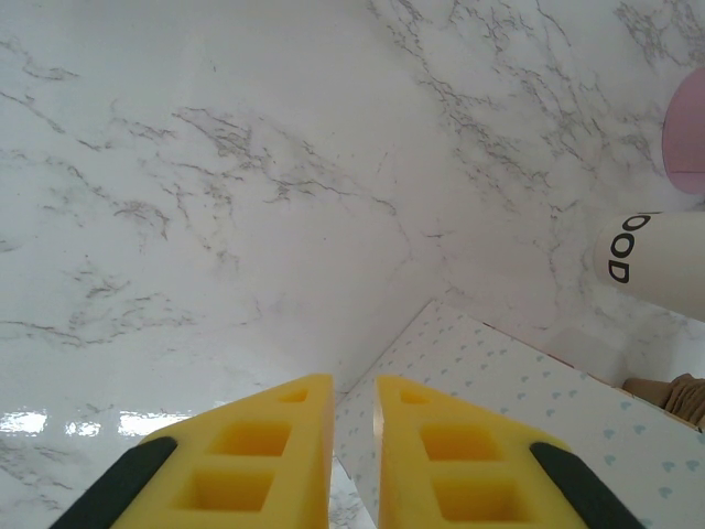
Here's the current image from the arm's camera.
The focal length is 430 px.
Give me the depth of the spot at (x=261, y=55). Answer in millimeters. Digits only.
216
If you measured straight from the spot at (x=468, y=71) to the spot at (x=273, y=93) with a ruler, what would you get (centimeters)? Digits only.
12.6
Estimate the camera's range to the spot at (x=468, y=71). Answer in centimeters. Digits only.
26.6
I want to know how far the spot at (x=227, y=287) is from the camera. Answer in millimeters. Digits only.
231
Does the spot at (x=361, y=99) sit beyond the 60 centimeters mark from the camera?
nope
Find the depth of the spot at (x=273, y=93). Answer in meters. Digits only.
0.222
